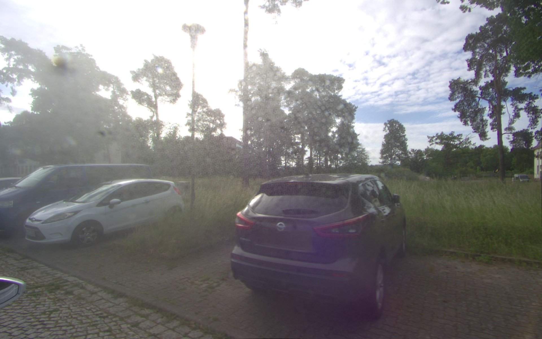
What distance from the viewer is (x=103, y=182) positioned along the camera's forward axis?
25.7 ft

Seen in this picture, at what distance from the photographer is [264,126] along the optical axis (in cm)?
5086

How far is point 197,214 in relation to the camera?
6.86m

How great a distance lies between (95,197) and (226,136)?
59.0 metres

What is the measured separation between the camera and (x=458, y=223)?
615cm

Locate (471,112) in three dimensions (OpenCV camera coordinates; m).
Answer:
(28.49, -8.58, 39.44)

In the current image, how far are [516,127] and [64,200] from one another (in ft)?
151

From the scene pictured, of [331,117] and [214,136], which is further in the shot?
[214,136]

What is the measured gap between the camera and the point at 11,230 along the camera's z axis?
7.99 m

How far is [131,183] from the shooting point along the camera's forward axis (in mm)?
7535

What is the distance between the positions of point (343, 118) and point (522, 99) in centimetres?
2277

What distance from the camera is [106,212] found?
678 cm

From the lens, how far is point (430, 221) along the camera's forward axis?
677 cm

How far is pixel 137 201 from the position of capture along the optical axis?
7.50 m

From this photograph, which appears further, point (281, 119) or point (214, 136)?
point (214, 136)

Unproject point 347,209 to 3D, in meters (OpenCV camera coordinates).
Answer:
(0.80, 0.35, 2.90)

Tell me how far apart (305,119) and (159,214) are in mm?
43781

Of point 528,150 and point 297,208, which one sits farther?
point 528,150

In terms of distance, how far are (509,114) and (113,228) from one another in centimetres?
4525

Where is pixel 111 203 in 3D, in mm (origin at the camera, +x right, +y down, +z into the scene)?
(-3937, 690, 6802)

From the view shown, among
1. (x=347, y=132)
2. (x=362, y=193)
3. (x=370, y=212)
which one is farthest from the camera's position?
(x=347, y=132)

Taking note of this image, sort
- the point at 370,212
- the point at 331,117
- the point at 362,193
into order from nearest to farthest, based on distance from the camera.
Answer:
the point at 370,212
the point at 362,193
the point at 331,117

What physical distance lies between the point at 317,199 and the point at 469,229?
4.46m
